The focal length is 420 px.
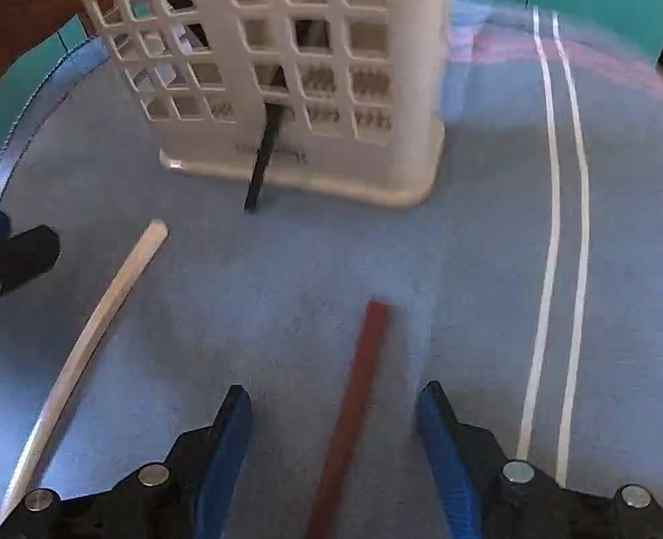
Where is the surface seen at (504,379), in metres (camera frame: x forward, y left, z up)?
(0.124, -0.056, -0.035)

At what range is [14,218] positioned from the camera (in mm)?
184

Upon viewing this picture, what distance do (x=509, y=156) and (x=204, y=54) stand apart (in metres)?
0.131

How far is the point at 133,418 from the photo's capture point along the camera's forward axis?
13.0 cm

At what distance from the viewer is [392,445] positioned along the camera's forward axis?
0.388ft

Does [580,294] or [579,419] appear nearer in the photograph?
[579,419]

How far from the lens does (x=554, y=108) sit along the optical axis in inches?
6.94

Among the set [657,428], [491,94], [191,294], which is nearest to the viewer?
[657,428]

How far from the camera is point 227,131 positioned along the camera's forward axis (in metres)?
0.156

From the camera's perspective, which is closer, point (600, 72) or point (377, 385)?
point (377, 385)

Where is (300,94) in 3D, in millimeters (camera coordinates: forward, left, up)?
(127, 10, 57)

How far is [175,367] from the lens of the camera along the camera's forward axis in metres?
0.140

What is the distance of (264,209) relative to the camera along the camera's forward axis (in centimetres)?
17.4

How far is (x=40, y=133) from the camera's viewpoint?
20.9 cm

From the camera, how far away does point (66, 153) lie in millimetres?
205

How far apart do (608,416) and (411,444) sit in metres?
0.068

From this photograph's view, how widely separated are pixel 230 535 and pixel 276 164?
0.456ft

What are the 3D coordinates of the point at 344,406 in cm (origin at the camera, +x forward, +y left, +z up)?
(12.5, -0.4, -4.3)

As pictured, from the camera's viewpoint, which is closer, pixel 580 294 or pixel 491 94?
pixel 580 294

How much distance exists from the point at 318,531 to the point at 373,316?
0.241 feet

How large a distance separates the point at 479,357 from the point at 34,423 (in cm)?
17.5

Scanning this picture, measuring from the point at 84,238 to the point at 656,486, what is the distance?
257mm

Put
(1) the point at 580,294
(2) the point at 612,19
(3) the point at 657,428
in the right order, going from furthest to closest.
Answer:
(2) the point at 612,19 > (1) the point at 580,294 > (3) the point at 657,428
